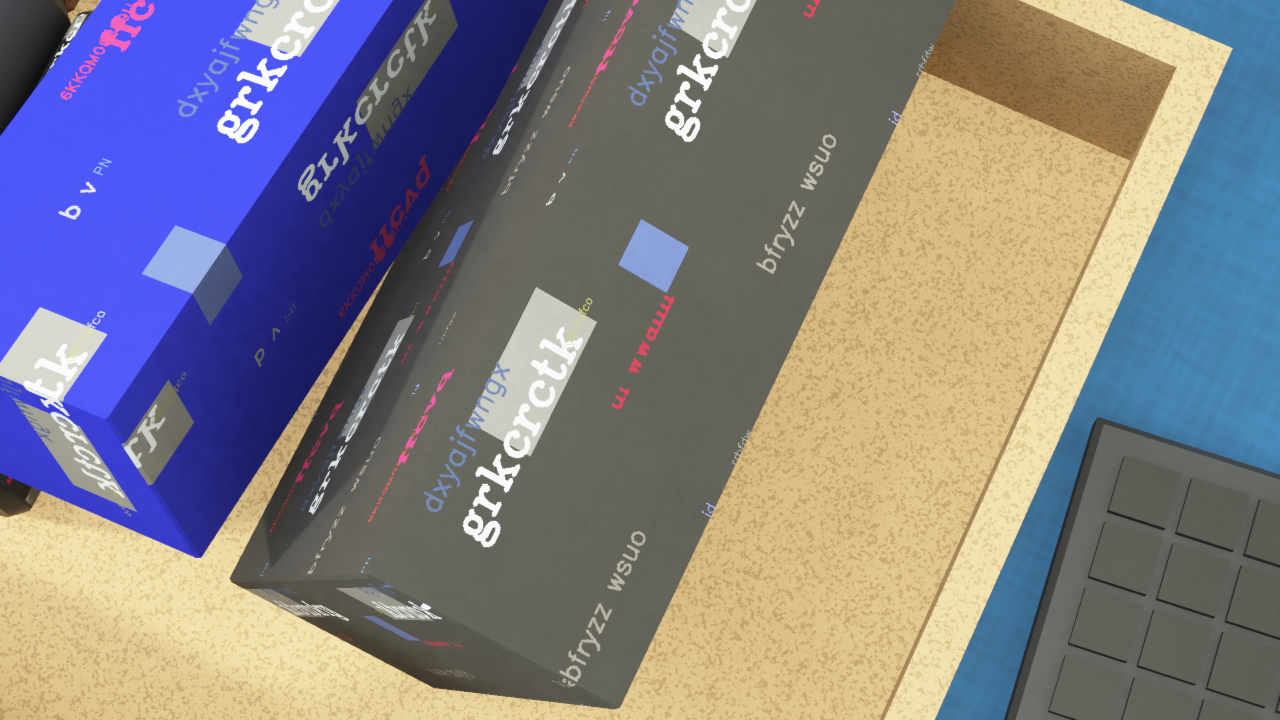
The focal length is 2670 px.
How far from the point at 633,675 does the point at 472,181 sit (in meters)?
0.158

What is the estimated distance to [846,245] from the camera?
2.474ft

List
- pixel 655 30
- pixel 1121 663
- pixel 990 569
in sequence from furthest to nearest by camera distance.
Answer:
pixel 1121 663 → pixel 990 569 → pixel 655 30

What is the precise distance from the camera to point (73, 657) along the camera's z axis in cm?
72.5

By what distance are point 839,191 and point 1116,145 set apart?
0.168 metres

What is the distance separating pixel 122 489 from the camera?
636 mm

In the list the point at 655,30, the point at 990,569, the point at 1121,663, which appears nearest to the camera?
the point at 655,30

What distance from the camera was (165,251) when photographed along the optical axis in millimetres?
618

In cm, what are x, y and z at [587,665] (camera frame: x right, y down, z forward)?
(-1.1, 6.7, 58.3)

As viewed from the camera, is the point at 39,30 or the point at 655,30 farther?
the point at 39,30

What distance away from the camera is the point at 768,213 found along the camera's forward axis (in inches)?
23.88

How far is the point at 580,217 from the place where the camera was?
591 millimetres

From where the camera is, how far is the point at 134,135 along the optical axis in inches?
25.11

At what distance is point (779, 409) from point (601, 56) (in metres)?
0.152

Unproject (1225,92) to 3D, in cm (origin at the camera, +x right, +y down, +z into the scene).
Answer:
(16.9, -7.7, 77.0)

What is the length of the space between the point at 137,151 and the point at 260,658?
0.159 m

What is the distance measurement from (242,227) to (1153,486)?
261 millimetres

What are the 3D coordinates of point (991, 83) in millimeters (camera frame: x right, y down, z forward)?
(99, -78, 754)

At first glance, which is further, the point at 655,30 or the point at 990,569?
the point at 990,569

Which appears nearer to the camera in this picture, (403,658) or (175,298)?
(175,298)

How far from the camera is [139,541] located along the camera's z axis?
0.734 m

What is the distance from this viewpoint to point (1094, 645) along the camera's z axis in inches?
27.99

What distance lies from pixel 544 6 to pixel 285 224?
120 millimetres
